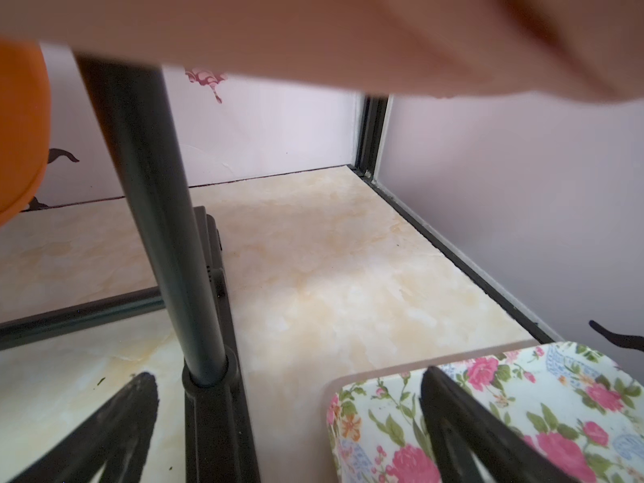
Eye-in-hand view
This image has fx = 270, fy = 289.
Identify whether the rack post at (162, 209) is left or right of the gripper in the image. Tell me briefly.

Left, as far as I can tell.

tcp to the floral tray at (539, 413) along the approach axis, how far
Measure in metres. A rough figure will do. Tell me briefly.

Looks like 0.05 meters.

Would you need to slide right to line up with the floral tray at (539, 413)?

yes

How far above or below the gripper's pointing line does the rack post at (162, 209) sit in the in-hand camera? Measure in metres. A rough figure will do. Answer in a sentence.

Move 0.05 meters up.

How far must you still advance to be level with the rack post at (162, 209)? Measure in metres. A rough figure will do. Tell me briefly.

Estimated 0.03 meters.

To aim the TCP right at the floral tray at (539, 413), is that up or down in the image? Answer in a sentence.

The gripper should go down.

